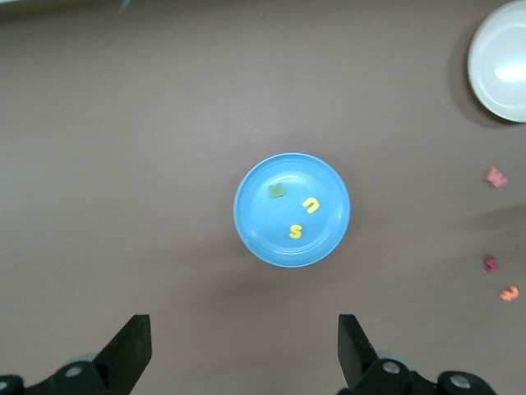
the blue plate at <291, 202> how wide
My estimate is 20.0cm.

